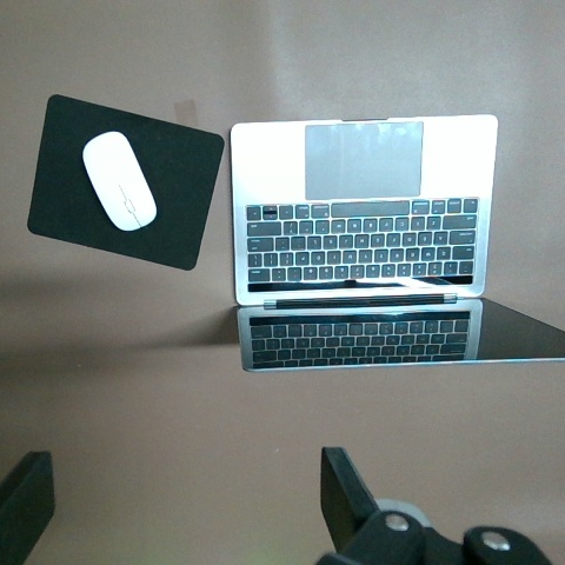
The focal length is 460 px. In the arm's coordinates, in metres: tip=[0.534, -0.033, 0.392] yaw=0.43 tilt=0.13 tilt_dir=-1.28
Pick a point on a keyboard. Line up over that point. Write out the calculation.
Keyboard: at (330, 241)
Spot straight below the gripper: (215, 269)
Gap right in the picture ≈ 0.135 m
Gap up in the picture ≈ 0.031 m
Picture right, in the arm's axes = (cos(yaw), sin(yaw)) = (cos(0.43), sin(0.43)) = (0.909, 0.417)
Picture up, in the arm's axes = (-sin(yaw), cos(yaw)) = (-0.417, 0.909)
Move = gap right · picture right + gap up · picture up = 0.135 · (0.909, 0.417) + 0.031 · (-0.417, 0.909) = (0.110, 0.084) m
New position = tip + move = (0.534, -0.033) + (0.110, 0.084) = (0.644, 0.051) m
Length of the move = √(0.110² + 0.084²) = 0.138 m
Lined up before the move (within 0.02 m)? 0.138 ≥ 0.02, so no
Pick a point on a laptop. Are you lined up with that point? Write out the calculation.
Laptop: at (361, 217)
Spot straight below the gripper: (215, 269)
Gap right in the picture ≈ 0.173 m
Gap up in the picture ≈ 0.060 m
Picture right, in the arm's axes = (cos(yaw), sin(yaw)) = (cos(0.43), sin(0.43)) = (0.909, 0.417)
Picture up, in the arm's axes = (-sin(yaw), cos(yaw)) = (-0.417, 0.909)
Move = gap right · picture right + gap up · picture up = 0.173 · (0.909, 0.417) + 0.060 · (-0.417, 0.909) = (0.132, 0.127) m
New position = tip + move = (0.534, -0.033) + (0.132, 0.127) = (0.666, 0.094) m
Length of the move = √(0.132² + 0.127²) = 0.183 m
Lined up (within 0.02 m)? 0.183 ≥ 0.02, so no
